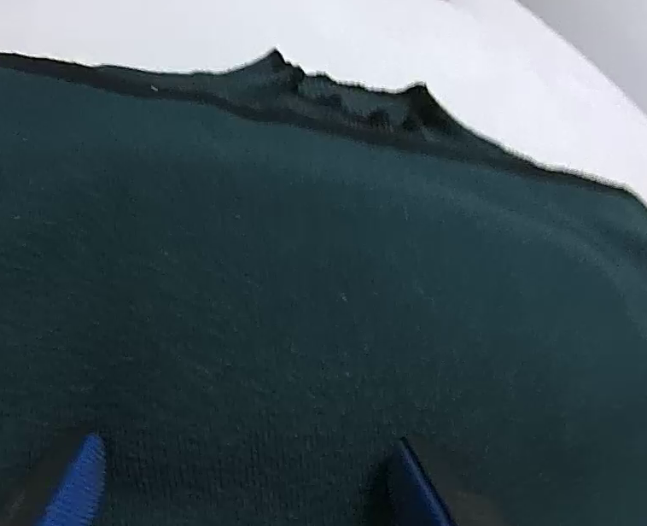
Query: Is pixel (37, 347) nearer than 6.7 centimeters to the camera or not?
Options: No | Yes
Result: No
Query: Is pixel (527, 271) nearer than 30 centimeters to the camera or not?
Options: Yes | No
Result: Yes
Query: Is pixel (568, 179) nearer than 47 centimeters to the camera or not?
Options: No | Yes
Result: Yes
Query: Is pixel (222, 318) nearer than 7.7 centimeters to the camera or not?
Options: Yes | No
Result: No
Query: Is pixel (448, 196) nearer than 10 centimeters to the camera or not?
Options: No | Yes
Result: No
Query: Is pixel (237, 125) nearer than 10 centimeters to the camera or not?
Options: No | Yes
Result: No
